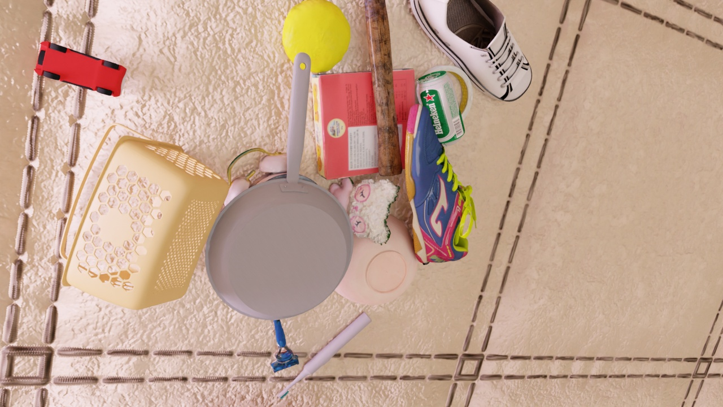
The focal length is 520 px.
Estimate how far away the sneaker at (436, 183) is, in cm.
73.5
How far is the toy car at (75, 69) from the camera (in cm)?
59.4
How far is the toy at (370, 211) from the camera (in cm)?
73.6
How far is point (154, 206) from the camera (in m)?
0.546
